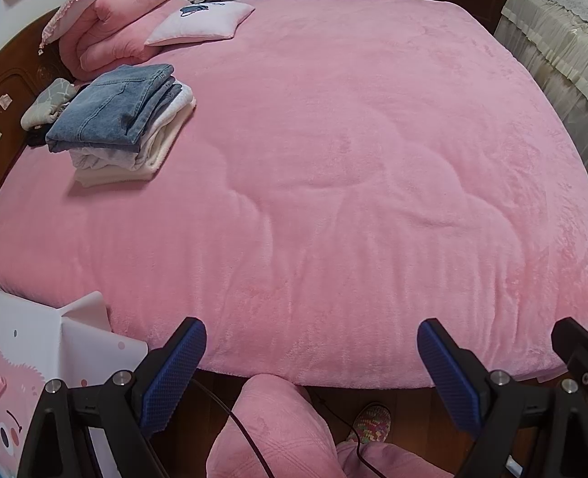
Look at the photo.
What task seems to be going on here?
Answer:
Someone seems to be folding clothes and stacking them on the bed.
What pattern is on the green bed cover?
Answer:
The bed cover is plain pink, not green.
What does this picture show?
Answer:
A bed with a fuzzy pink cover has a stack of folded clothes and a pillow on it, with gripper jaws and a person's leg in pink at the bottom of the view.
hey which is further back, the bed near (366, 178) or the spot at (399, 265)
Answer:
The bed near (366, 178).
